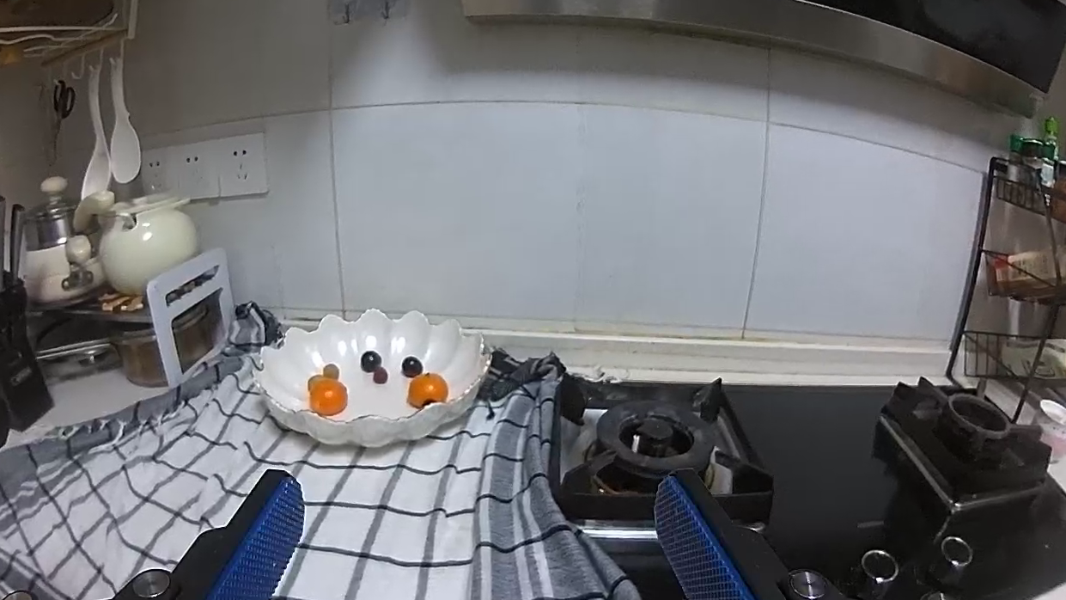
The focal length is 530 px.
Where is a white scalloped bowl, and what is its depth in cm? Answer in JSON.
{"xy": [464, 358], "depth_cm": 67.0}
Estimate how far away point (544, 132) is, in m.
0.637
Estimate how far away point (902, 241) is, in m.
0.606
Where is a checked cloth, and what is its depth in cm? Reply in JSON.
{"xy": [386, 560], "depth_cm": 40.3}
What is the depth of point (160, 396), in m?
0.596
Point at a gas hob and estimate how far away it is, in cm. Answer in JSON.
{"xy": [661, 440], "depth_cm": 47.6}
